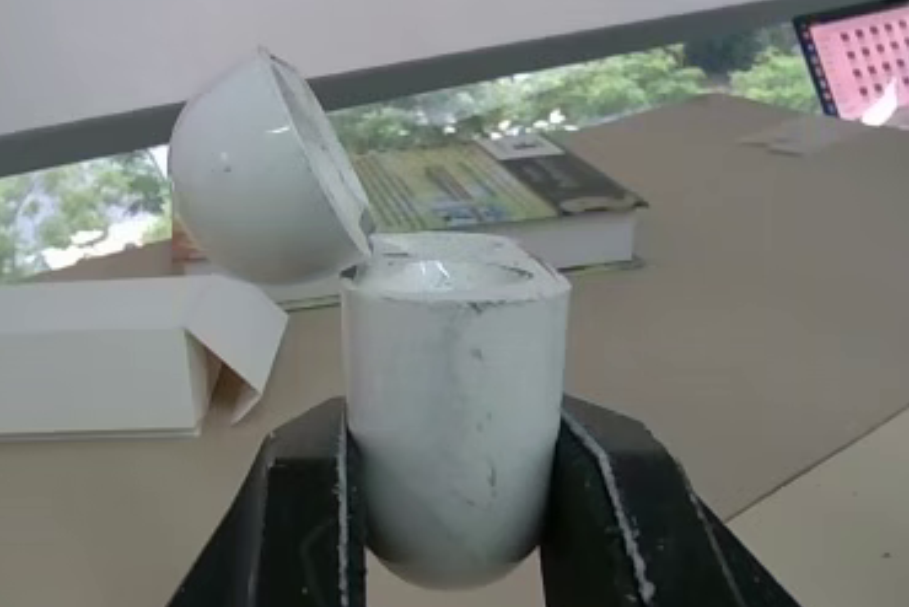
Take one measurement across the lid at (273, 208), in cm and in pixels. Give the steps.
True size: about 2.1 cm
Opposite edges: (208, 86), (312, 279)
Size in pixels = sqrt((312 - 208)^2 + (279 - 86)^2) = 219 px
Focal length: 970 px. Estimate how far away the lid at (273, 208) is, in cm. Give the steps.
Distance from the camera = focal length * true size / size in pixels = 970 * 2.1 / 219 = 9.3 cm
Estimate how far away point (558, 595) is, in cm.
8.5
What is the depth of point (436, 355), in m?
0.079
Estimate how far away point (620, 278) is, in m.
0.542
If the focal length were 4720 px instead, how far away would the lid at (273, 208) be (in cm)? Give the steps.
Distance from the camera = focal length * true size / size in pixels = 4720 * 2.1 / 219 = 45.3 cm
